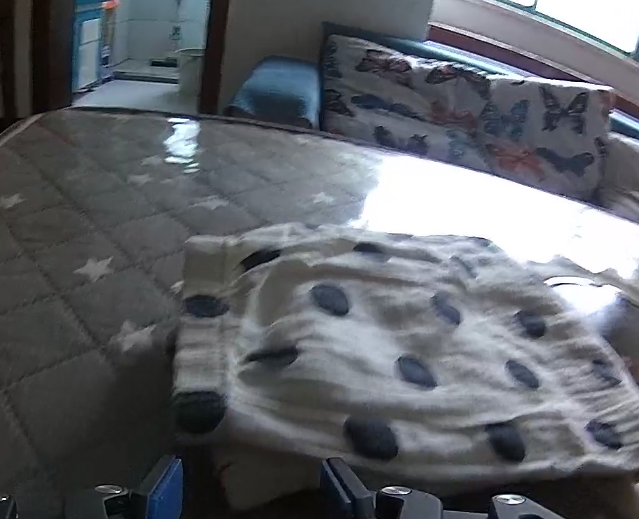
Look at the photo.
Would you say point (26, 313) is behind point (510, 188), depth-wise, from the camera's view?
No
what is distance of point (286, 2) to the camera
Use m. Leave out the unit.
1.85
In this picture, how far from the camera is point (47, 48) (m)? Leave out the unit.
1.96
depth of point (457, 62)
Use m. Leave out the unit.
1.83
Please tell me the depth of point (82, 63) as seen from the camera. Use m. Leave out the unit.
2.82
